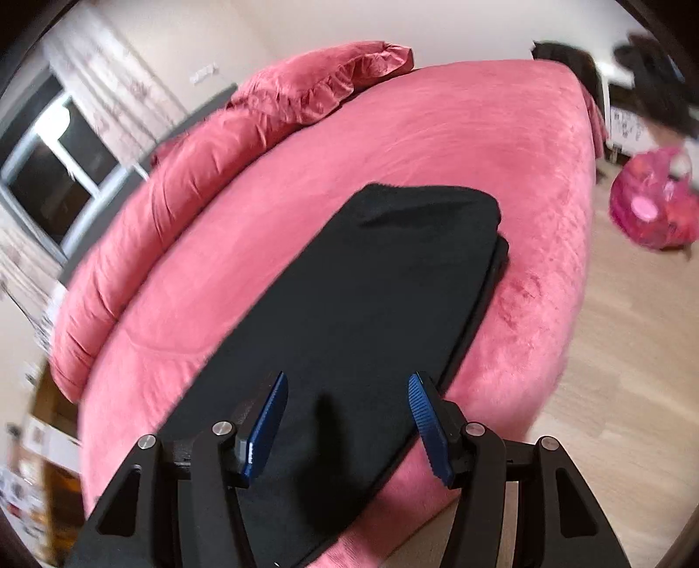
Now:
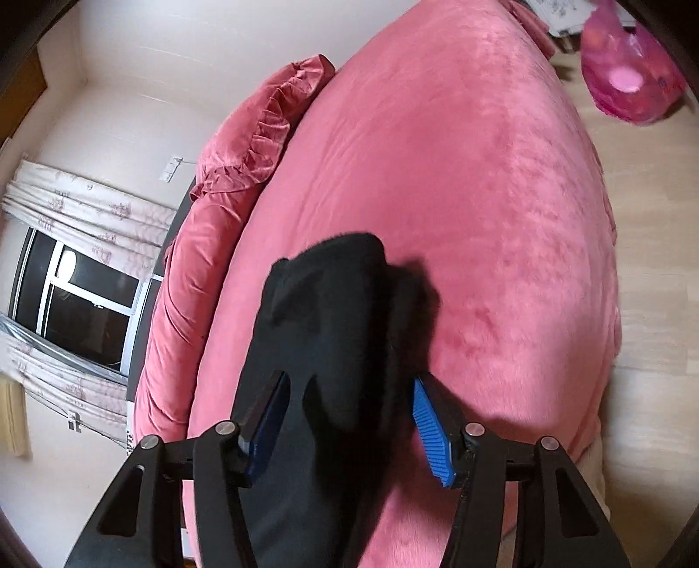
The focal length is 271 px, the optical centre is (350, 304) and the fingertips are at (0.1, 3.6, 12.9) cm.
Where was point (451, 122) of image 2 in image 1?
[532, 169]
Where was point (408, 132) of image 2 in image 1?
[495, 156]
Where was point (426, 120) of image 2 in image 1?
[512, 156]
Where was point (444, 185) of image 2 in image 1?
[520, 202]
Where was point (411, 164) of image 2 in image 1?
[495, 178]
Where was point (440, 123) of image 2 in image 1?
[524, 165]
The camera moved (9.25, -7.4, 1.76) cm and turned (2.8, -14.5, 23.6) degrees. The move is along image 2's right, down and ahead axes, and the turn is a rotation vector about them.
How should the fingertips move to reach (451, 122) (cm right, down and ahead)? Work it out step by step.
Match in image 1: (532, 169)
Lens distortion: too large to triangulate
Depth by eye ≈ 15.8 cm
Right of the camera ≈ 7.5 cm
Down from the camera ≈ -13.6 cm
Offset = (right, down, depth) − fingertips = (7.5, -13.6, 15.8) − (0.1, 3.6, 12.9) = (7.4, -17.2, 2.9) cm
Between the fingers? no
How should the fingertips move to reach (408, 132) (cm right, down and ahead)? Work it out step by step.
Match in image 1: (495, 156)
Lens distortion: too large to triangulate
Depth by eye ≈ 19.9 cm
Right of the camera ≈ 5.2 cm
Down from the camera ≈ -15.1 cm
Offset = (right, down, depth) − fingertips = (5.2, -15.1, 19.9) − (0.1, 3.6, 12.9) = (5.1, -18.7, 7.0) cm
Between the fingers? no
